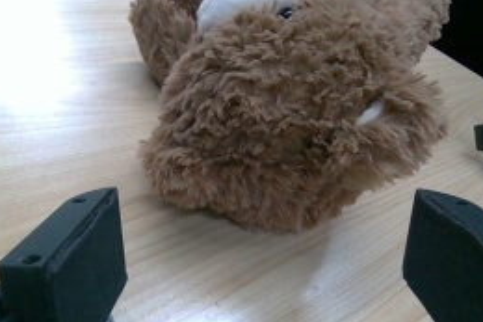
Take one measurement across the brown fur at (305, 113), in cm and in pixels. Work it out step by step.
Physical span ≈ 12.8 cm
Edge pixels: (162, 113), (443, 113)
Span in pixels = 443 - 162 = 281 px
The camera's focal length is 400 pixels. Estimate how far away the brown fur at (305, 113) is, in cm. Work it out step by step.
Distance = focal length * physical span / span in pixels = 400 * 12.8 / 281 = 18.2 cm
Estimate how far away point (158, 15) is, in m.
0.267
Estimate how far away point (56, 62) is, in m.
0.306
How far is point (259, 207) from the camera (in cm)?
21.1
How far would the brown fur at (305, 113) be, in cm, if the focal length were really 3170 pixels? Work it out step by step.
Distance = focal length * physical span / span in pixels = 3170 * 12.8 / 281 = 144.4 cm
